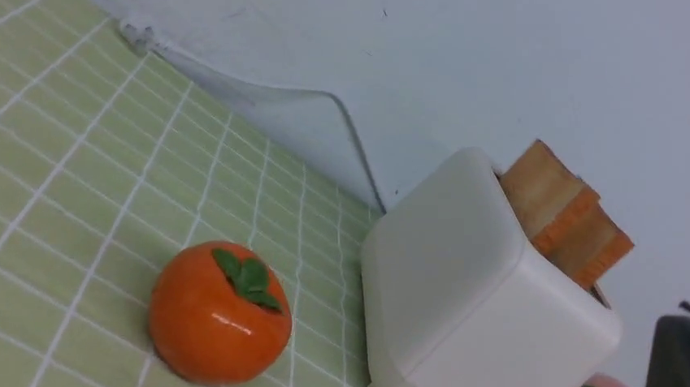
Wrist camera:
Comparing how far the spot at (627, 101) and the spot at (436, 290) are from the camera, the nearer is the spot at (436, 290).
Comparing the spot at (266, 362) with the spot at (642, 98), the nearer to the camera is the spot at (266, 362).
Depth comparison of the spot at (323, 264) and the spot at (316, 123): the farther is the spot at (316, 123).
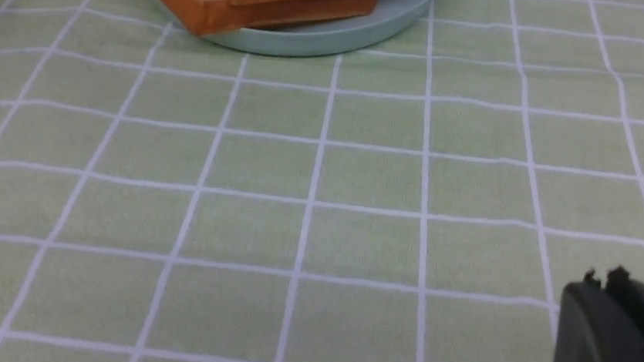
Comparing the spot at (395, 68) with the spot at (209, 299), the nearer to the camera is the spot at (209, 299).
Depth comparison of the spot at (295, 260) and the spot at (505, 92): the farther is the spot at (505, 92).
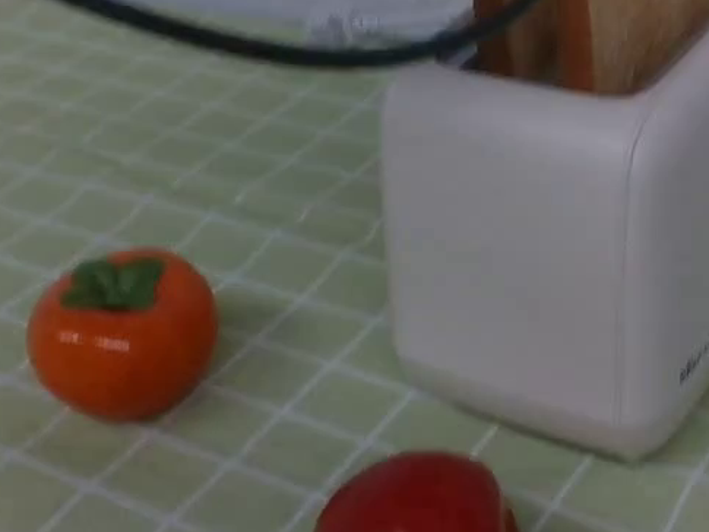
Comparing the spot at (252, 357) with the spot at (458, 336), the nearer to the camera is the spot at (458, 336).
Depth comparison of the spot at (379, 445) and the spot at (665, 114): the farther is the spot at (379, 445).
